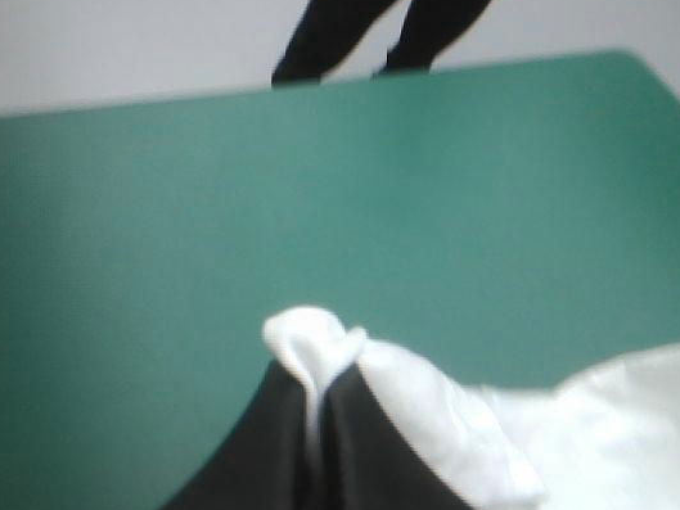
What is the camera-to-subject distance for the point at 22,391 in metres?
0.466

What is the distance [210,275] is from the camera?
55.7 cm

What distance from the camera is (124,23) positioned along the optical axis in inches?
75.09

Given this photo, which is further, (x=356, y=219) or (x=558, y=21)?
(x=558, y=21)

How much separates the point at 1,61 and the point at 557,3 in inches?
79.30

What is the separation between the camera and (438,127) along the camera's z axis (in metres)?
0.733

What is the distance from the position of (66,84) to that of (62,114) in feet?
4.057

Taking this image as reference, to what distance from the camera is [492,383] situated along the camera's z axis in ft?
1.840

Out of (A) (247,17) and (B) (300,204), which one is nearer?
(B) (300,204)

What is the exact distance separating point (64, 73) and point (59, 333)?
147.1cm

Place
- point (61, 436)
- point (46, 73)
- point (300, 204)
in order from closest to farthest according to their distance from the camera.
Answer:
point (61, 436) < point (300, 204) < point (46, 73)

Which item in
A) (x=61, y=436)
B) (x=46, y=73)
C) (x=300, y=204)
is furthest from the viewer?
(x=46, y=73)

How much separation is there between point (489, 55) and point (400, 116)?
1.666m

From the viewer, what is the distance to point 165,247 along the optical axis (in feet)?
1.849

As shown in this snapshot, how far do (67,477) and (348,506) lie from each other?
431 millimetres

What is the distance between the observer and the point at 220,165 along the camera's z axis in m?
0.632

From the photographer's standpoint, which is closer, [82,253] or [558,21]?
[82,253]

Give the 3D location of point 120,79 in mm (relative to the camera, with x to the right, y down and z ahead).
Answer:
(-625, -502, 1778)

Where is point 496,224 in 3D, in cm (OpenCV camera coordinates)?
(16.2, -3.2, 66.6)

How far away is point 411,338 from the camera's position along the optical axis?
56.7 cm

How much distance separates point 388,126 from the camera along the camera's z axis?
2.354ft

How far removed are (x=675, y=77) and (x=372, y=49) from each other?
119.7cm

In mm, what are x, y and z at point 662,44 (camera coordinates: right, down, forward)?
(1255, -825, 2540)
